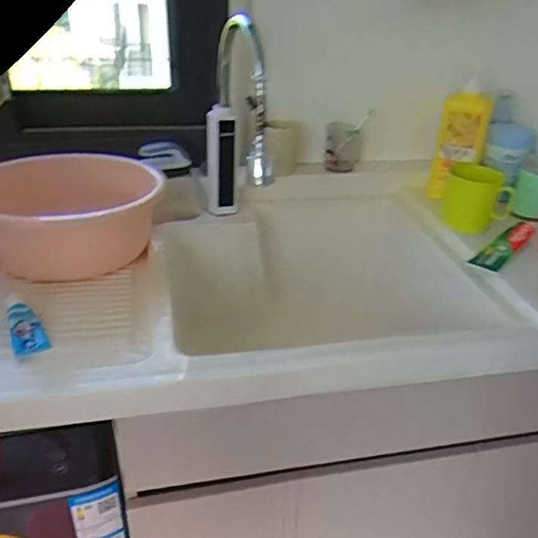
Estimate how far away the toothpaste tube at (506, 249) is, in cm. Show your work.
Edge pixels: (480, 268), (533, 223)
Real size ≈ 12.6 cm
Size in pixels = √((533 - 480)² + (268 - 223)²) = 70 px
Focal length ≈ 540 px
Distance from the camera = focal length × real size / size in pixels = 540 × 12.6 / 70 = 97.2 cm
